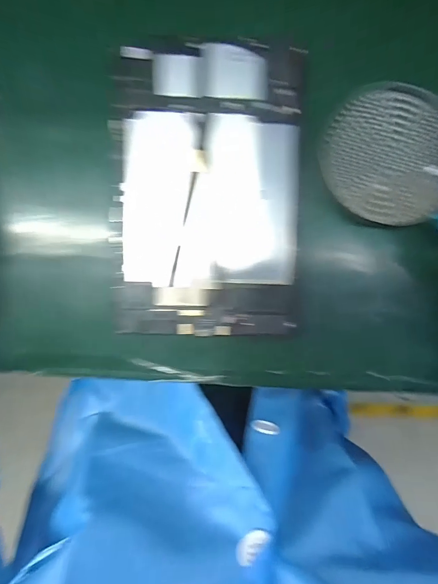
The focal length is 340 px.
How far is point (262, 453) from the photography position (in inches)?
10.69

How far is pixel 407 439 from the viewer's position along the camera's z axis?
1016 mm

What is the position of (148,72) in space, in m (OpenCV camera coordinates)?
(-0.056, -0.176, 0.271)

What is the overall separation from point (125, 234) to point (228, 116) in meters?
0.13

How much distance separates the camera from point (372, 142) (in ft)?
0.96

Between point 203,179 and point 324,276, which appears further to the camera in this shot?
point 324,276

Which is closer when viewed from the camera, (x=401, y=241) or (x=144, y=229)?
(x=144, y=229)

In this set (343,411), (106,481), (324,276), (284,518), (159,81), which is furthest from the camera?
(343,411)

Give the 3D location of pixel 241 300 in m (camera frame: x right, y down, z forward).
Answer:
(0.019, 0.007, 0.285)

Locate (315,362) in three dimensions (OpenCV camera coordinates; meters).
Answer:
(0.088, 0.064, 0.307)

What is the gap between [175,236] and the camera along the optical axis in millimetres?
279

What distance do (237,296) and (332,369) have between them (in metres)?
0.11

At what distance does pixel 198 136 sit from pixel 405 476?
1151mm

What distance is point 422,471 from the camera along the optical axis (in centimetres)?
97.9

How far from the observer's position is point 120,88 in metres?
0.27

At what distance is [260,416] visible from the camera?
0.31 m

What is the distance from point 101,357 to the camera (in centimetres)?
34.6

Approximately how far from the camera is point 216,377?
31.4 centimetres

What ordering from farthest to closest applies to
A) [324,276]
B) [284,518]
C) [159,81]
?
[324,276]
[159,81]
[284,518]

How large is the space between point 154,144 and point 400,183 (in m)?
0.21

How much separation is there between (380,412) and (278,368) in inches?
37.08

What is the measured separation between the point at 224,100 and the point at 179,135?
0.151 feet
